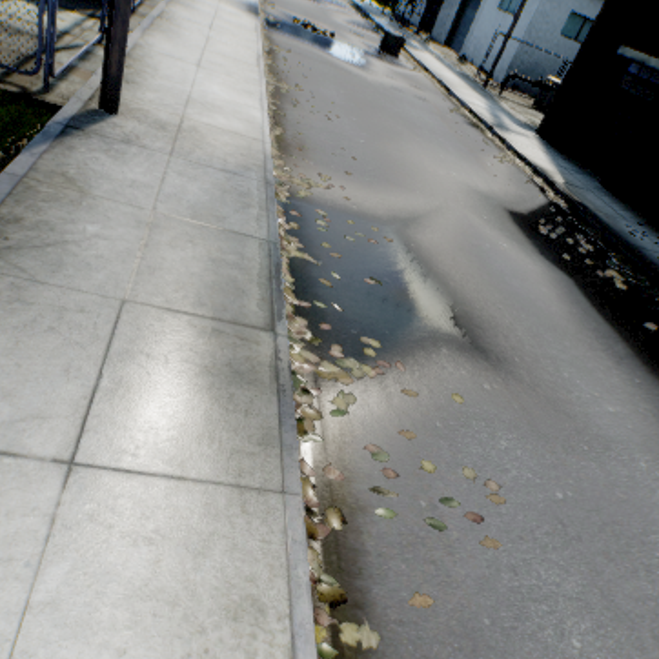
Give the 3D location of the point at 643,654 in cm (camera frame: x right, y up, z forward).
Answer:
(220, -228, 400)

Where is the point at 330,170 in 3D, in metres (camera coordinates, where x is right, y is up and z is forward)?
(0.01, 2.80, 10.52)

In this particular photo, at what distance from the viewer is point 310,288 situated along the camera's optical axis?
6712 mm

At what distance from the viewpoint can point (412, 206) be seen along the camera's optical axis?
10.4 m

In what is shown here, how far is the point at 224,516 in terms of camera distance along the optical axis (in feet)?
11.6

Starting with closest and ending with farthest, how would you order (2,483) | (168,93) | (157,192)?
(2,483) → (157,192) → (168,93)

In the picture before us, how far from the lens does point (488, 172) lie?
48.0 ft

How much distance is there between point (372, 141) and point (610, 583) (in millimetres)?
10782

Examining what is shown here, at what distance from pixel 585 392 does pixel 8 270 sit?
20.3 ft

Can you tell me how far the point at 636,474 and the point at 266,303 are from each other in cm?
408

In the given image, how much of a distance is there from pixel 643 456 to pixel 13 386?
19.7 feet

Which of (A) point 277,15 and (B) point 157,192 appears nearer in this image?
(B) point 157,192

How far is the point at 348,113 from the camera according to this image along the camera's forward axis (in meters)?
14.7

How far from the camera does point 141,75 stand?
10.6 metres

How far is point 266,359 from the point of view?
16.4 ft

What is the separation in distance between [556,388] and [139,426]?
4.83m

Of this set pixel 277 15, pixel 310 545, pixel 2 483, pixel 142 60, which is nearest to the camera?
pixel 2 483

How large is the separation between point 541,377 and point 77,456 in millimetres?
5216

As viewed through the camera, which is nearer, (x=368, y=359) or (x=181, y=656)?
(x=181, y=656)

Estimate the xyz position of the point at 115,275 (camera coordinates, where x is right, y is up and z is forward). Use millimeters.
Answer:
(-1930, 471, 5254)

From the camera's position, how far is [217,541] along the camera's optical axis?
3.37 metres

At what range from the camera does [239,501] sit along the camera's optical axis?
12.0ft

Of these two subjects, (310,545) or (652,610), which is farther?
(652,610)
